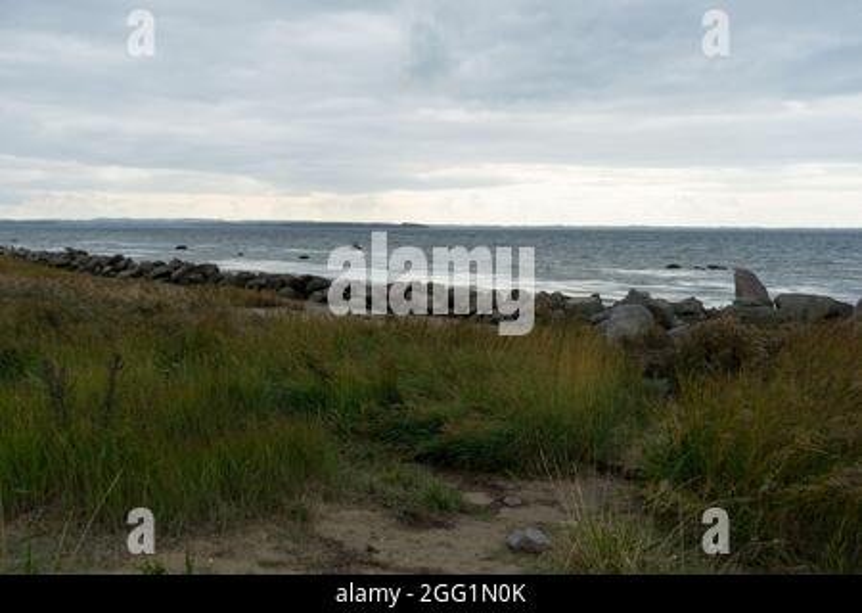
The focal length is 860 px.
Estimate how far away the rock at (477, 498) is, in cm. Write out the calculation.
Endpoints: (462, 495), (493, 501)
Physical span ≈ 19.7 cm
Span in the image = √((493 − 462)² + (501 − 495)²) = 32 px
Depth = focal length × physical span / span in the image = 860 × 19.7 / 32 = 529.4 cm
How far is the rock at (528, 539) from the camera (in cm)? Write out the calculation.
Endpoints: (506, 539), (550, 542)
Physical span ≈ 22.7 cm
Span in the image = √((550 − 506)² + (542 − 539)²) = 44 px
Depth = focal length × physical span / span in the image = 860 × 22.7 / 44 = 443.7 cm
